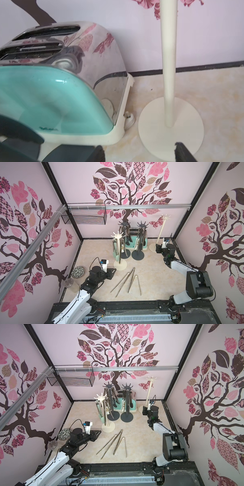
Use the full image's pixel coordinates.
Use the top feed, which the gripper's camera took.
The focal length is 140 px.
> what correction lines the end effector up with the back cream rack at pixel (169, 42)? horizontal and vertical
3.5 cm right, 4.6 cm up
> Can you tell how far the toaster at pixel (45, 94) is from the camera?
20.2 cm
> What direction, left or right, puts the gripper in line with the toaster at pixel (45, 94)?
left
